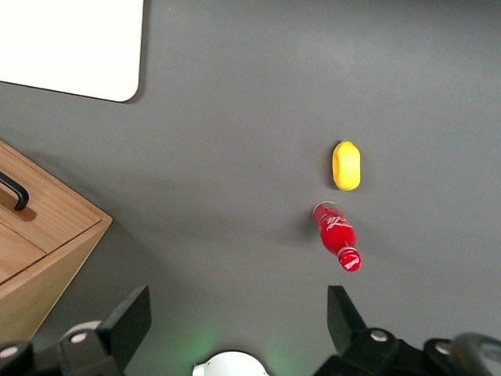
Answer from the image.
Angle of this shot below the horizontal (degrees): 75
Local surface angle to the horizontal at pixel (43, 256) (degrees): 89
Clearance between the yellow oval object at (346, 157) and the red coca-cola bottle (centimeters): 3.2
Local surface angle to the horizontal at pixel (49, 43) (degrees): 0
